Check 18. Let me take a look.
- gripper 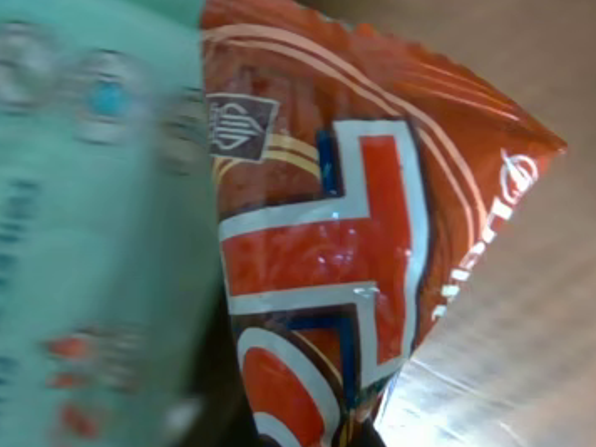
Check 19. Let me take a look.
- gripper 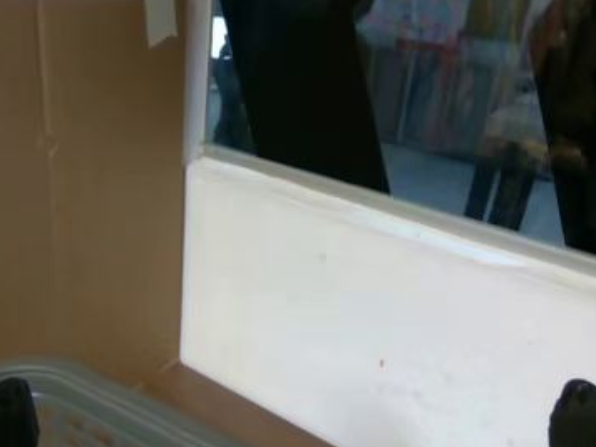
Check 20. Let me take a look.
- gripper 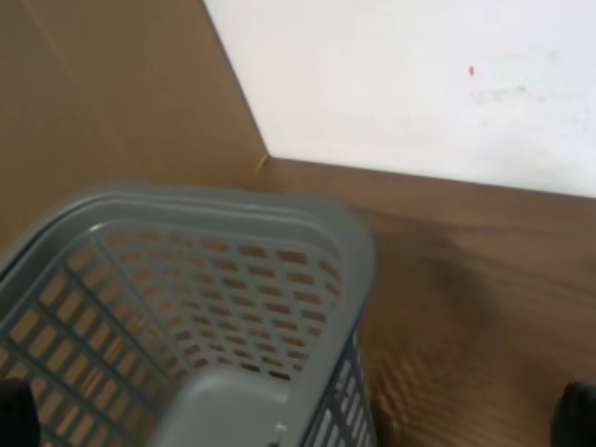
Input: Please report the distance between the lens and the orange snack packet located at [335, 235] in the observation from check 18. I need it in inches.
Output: About 2.9 in
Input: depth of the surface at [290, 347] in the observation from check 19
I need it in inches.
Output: About 31.2 in
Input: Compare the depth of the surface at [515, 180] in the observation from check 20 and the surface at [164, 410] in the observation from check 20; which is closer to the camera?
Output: The surface at [164, 410] in the observation from check 20
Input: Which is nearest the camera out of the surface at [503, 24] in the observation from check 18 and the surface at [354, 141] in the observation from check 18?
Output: The surface at [354, 141] in the observation from check 18
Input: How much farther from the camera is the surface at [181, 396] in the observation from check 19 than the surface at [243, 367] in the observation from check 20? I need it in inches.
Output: 11.1 in
